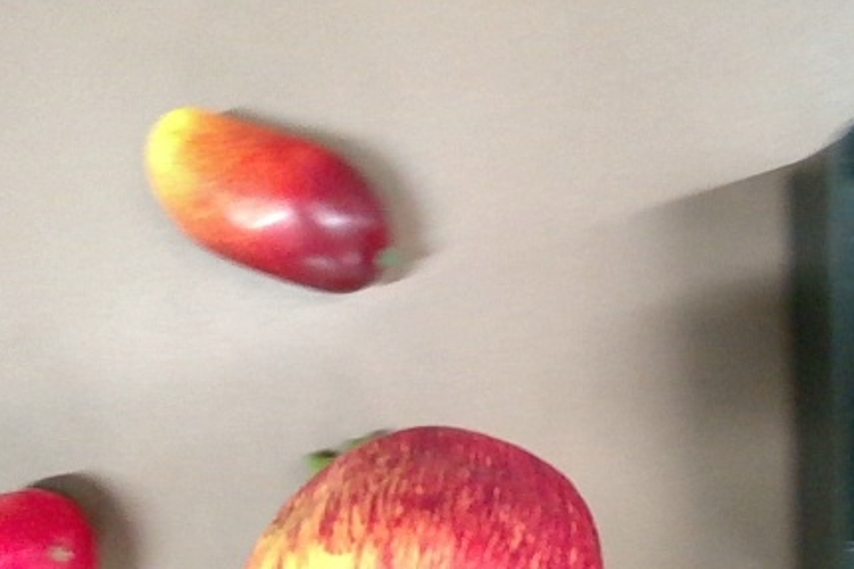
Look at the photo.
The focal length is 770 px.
In a y-up frame laid over the photo, is the y component of the offset vector from the plain smooth red round fruit near (8,562) toward the red-and-yellow mango positive or negative?
Positive.
Which way should the camera pan to push the red-and-yellow mango further from the centre of the view, right or left?
Right.
If you stood in front of the camera looking at it, would the plain smooth red round fruit near (8,562) be on your right?
Yes.
Looking through the camera, which side of the red-and-yellow mango does the plain smooth red round fruit near (8,562) not sit on, right or left?
Right.
